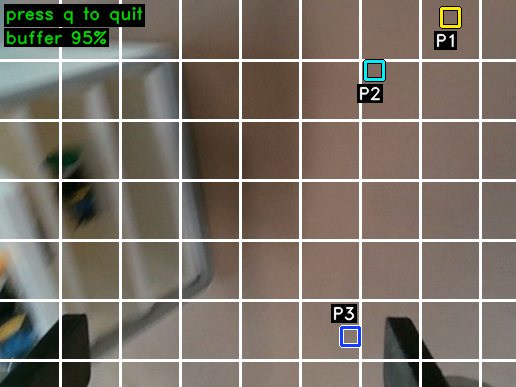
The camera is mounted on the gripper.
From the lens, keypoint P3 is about 451 mm away.
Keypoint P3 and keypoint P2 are 243 mm apart.
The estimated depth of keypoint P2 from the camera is 325 mm.
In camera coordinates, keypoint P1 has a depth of 274 mm.
